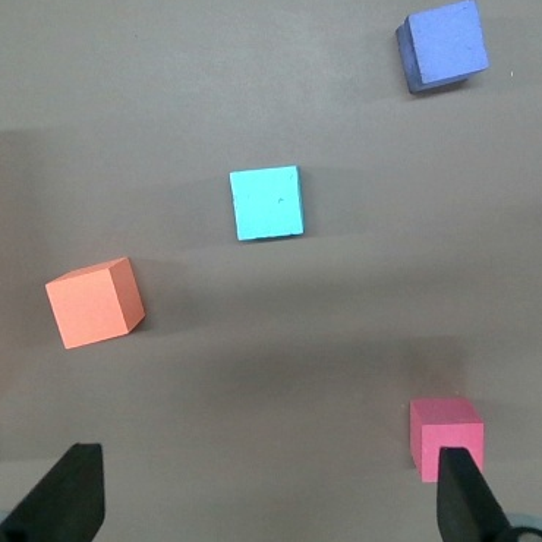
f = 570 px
Best lateral move for the gripper to clear the free block at pixel 448,421: left.
The side of the image the orange block at pixel 94,301 must move toward to reach the free block at pixel 448,421 is the right.
Toward the orange block at pixel 94,301, the free block at pixel 448,421 must move in the image in this vertical direction: up.
